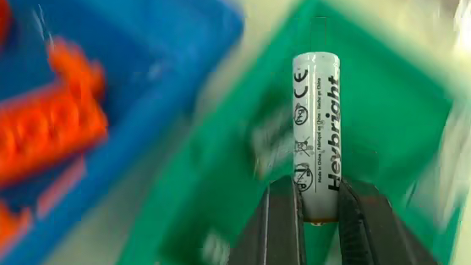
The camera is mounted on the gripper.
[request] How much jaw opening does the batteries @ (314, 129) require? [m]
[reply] Around 0.014 meters across.
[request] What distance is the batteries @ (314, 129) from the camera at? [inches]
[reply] I'd say 3.8 inches.
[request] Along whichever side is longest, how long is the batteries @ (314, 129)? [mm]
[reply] Somewhere around 52 millimeters.
